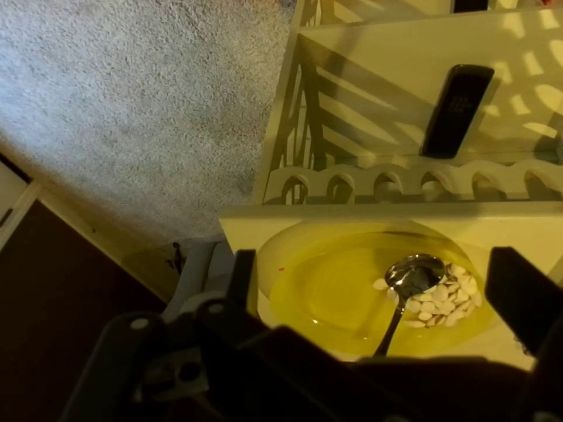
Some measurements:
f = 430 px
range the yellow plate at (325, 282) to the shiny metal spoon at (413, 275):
0.08 meters
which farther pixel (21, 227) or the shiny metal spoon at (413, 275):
Pixel (21, 227)
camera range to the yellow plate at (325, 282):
0.37 meters
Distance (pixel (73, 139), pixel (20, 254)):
0.60 meters
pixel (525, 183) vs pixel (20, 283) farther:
Pixel (20, 283)
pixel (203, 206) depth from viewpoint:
2.17 meters
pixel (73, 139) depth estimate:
1.92 meters
